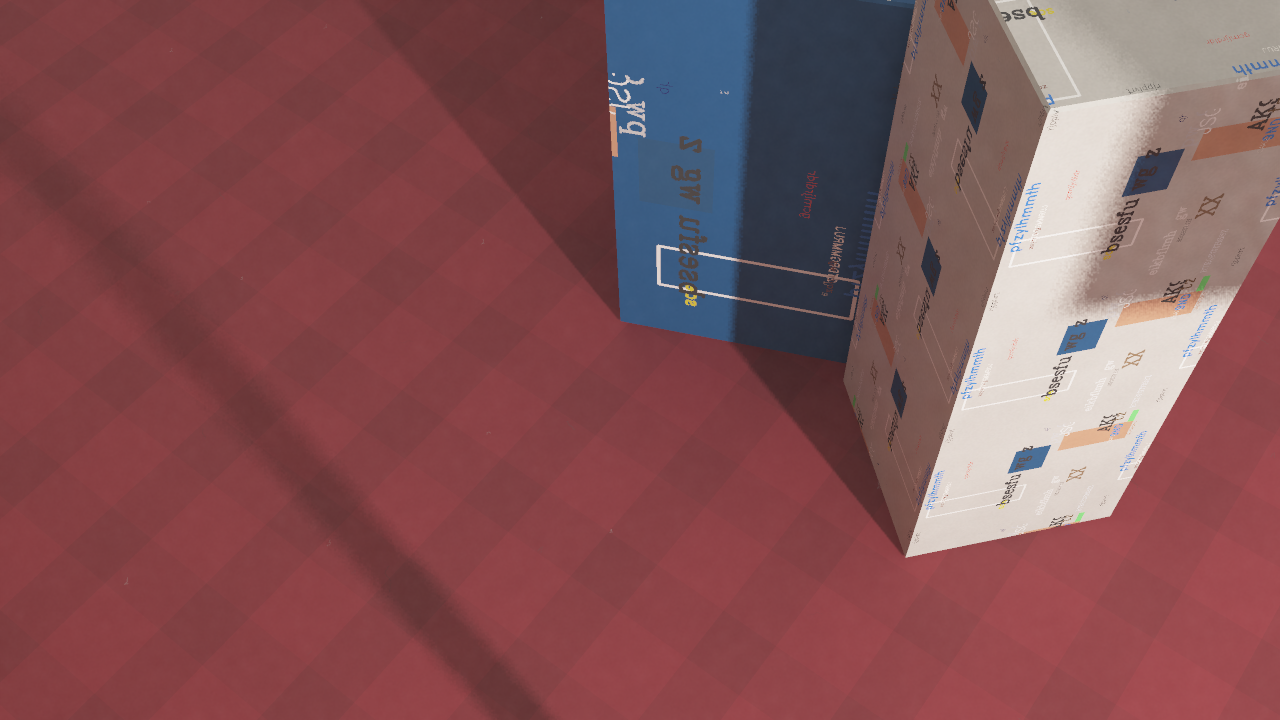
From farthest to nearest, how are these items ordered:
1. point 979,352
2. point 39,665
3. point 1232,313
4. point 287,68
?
1. point 287,68
2. point 1232,313
3. point 39,665
4. point 979,352

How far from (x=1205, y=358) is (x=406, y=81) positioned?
329mm

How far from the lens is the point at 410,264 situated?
0.515 metres

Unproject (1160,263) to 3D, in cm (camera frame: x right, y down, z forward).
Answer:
(12.5, -2.3, 33.0)

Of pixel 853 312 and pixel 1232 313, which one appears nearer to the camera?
pixel 853 312

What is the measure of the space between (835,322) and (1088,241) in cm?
15.6

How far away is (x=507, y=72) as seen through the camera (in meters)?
0.571

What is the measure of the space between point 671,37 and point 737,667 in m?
0.190

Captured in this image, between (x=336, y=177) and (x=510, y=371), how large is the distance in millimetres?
118

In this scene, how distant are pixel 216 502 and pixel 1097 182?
0.303m

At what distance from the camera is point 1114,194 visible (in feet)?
0.994

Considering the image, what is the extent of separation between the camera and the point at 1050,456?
1.325 feet

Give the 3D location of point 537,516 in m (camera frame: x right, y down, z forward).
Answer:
(-0.034, 0.052, 0.454)

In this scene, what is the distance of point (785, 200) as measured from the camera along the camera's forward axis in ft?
1.386

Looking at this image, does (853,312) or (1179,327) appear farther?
(853,312)

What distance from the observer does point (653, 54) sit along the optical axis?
1.266 ft

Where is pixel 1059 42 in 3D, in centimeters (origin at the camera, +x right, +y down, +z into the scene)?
(8.7, -6.6, 28.6)

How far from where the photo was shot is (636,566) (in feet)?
1.455

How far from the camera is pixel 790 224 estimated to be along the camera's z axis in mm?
431

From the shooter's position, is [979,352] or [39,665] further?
[39,665]

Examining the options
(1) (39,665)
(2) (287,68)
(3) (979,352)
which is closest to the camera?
(3) (979,352)

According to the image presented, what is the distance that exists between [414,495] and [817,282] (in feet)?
0.498

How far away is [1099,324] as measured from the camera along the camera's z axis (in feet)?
1.140
